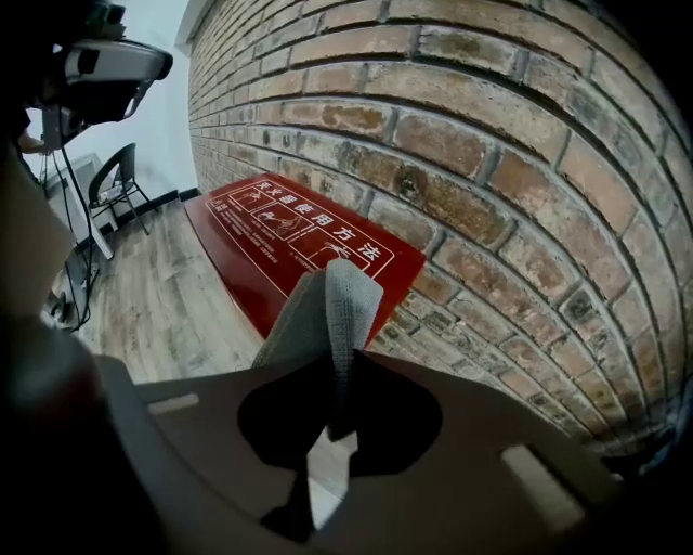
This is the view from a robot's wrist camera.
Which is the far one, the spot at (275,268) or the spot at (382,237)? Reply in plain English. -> It's the spot at (382,237).
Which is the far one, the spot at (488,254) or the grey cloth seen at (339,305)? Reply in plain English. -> It's the spot at (488,254).
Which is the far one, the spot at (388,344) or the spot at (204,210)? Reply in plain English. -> It's the spot at (388,344).
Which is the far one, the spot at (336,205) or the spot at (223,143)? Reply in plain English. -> It's the spot at (223,143).
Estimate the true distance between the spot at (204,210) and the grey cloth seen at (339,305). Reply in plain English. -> Around 0.263 m, point to point.
